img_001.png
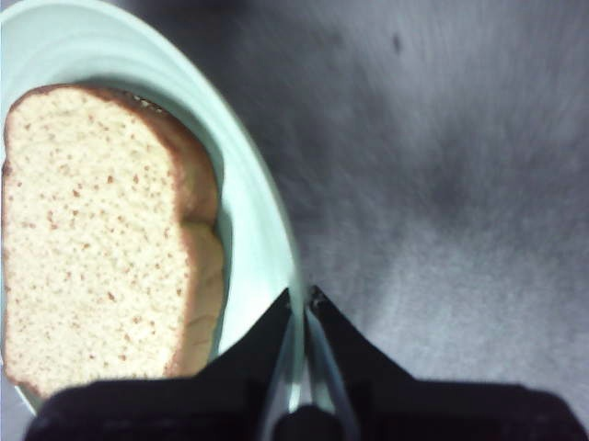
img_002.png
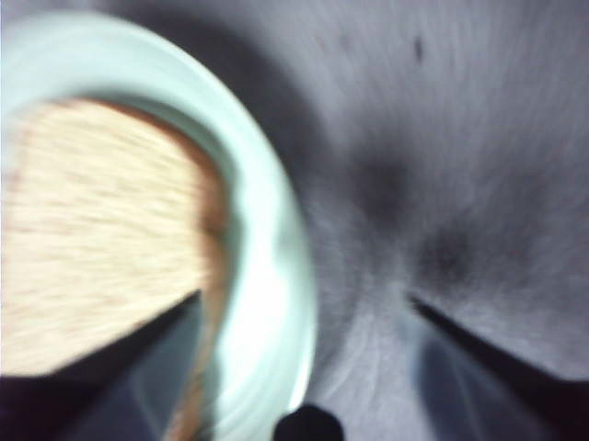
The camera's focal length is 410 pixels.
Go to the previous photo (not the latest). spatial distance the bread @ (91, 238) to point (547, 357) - 18.0 centimeters
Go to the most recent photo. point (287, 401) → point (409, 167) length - 9.1 centimeters
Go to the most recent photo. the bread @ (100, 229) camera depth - 17.1 centimeters
